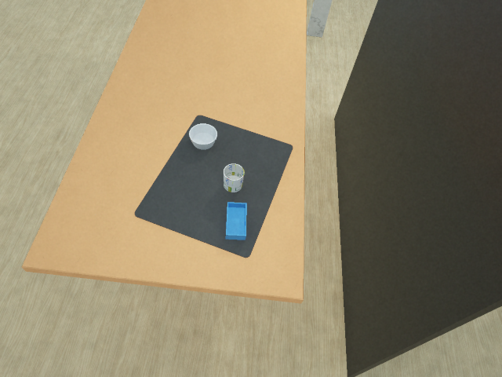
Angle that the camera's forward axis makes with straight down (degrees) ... 35
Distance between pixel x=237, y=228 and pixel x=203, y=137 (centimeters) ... 29.2
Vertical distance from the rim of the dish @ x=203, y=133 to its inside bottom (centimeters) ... 2.6
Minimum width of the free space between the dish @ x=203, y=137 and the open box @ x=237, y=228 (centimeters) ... 17.8
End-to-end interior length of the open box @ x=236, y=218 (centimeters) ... 8.2
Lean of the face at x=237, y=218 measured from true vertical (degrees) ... 90
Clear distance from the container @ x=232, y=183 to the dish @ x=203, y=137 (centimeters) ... 9.9
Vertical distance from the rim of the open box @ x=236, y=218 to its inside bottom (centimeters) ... 1.9
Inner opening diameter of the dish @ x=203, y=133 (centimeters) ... 6.9
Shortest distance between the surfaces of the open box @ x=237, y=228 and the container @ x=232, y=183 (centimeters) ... 4.2
